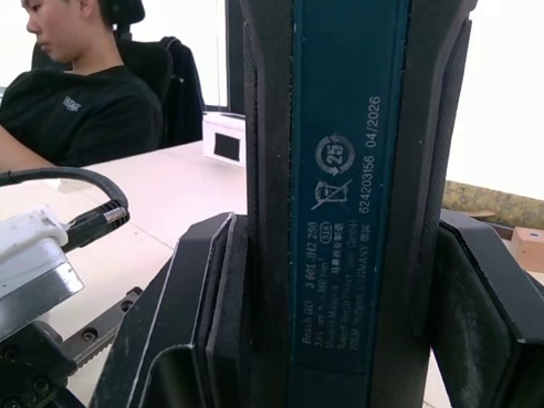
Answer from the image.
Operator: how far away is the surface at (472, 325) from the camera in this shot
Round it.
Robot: 6cm
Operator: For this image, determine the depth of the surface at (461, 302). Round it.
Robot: 7cm
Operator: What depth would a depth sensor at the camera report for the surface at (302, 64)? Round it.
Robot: 6cm
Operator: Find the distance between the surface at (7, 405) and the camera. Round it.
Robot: 12cm
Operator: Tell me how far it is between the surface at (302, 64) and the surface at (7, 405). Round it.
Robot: 13cm
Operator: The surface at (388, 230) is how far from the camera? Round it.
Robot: 7cm
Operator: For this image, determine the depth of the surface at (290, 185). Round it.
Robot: 7cm
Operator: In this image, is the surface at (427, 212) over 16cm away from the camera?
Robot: no
